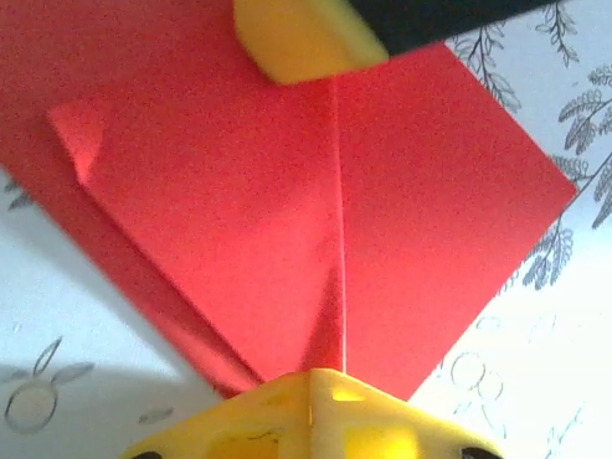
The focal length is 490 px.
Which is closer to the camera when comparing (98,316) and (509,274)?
(98,316)

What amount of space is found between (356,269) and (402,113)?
0.040m

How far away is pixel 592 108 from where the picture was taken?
0.437ft

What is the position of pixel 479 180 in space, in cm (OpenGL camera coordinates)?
(4.3, 1.2, -11.9)

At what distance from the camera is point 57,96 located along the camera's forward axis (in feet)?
0.318

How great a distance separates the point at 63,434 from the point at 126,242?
3.6cm

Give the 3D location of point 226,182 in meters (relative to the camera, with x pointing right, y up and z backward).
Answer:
(-0.017, 0.010, -0.102)

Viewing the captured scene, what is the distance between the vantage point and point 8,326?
0.087 meters

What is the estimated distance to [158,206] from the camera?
98 mm

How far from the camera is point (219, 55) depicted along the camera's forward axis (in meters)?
0.108

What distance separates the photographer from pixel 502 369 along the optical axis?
0.361ft

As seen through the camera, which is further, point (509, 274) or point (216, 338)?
point (509, 274)

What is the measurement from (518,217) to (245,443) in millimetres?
85

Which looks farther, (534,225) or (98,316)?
(534,225)

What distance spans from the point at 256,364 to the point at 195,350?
1.2cm

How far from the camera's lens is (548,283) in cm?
11.8

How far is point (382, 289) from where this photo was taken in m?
0.106

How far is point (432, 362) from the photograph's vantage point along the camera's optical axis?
10.6 cm

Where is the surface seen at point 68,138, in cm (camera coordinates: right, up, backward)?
(-4.7, 1.8, -9.6)

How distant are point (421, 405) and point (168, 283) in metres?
0.059
